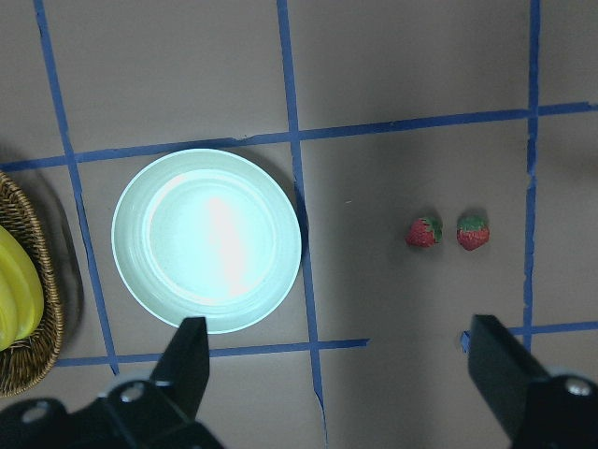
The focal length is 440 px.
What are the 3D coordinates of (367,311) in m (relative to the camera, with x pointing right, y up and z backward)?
(0.068, -0.099, -0.485)

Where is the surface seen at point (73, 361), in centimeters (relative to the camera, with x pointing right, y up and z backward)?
(-27.3, -16.3, -51.1)

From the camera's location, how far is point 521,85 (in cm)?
42.3

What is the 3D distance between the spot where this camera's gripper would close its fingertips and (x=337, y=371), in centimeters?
37.0

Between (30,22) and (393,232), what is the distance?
0.417m

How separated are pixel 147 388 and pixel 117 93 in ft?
1.328

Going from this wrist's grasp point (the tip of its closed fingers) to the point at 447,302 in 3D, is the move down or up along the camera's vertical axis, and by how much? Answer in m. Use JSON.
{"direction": "down", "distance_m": 0.049}

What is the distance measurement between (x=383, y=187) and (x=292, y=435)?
1.039 feet

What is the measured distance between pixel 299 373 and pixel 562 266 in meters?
0.312

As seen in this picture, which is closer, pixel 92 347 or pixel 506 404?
pixel 506 404

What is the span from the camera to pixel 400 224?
460 mm

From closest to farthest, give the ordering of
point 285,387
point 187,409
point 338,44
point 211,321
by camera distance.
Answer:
point 187,409 → point 338,44 → point 211,321 → point 285,387

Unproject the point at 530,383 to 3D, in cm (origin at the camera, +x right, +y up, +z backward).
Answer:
(5.5, -3.9, -10.7)

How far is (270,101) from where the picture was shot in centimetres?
43.4

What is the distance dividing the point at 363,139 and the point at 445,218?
0.120 meters

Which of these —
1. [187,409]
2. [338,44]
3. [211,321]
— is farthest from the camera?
[211,321]

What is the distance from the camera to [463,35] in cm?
41.4

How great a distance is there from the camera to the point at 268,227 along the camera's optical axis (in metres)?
0.456

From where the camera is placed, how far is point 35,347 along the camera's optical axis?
48.9 cm

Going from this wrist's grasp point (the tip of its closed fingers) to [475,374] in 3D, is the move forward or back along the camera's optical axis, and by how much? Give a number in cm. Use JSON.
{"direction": "back", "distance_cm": 1.8}

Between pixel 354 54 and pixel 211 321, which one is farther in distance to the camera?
pixel 211 321

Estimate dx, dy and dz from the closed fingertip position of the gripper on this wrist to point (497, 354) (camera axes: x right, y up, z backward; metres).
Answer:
(0.042, 0.001, 0.036)

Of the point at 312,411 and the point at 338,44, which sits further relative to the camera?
the point at 312,411

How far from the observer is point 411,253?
0.468 meters

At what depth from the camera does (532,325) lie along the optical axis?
48.4cm

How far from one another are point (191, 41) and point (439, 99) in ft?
0.815

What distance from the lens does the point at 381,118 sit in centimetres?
43.4
